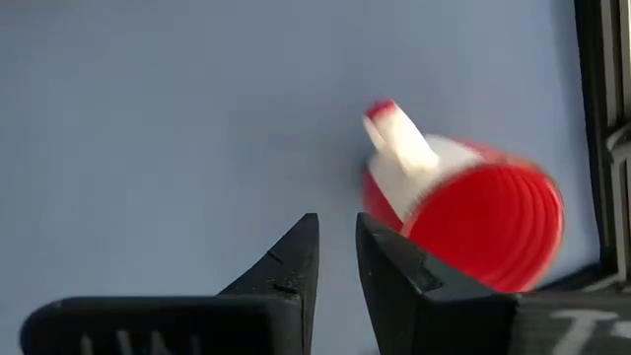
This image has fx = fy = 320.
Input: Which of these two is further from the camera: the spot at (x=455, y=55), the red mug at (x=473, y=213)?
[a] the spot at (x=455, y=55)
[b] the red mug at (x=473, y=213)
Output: [a]
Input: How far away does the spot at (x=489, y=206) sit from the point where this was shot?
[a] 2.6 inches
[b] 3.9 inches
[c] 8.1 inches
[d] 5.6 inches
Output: [d]
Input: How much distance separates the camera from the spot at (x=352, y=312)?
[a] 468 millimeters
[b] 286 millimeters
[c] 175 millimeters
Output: [b]
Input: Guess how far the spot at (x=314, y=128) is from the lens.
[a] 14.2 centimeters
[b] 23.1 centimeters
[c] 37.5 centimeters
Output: [b]
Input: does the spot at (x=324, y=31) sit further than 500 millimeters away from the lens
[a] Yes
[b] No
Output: [b]
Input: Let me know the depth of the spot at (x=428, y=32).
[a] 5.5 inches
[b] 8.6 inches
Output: [b]
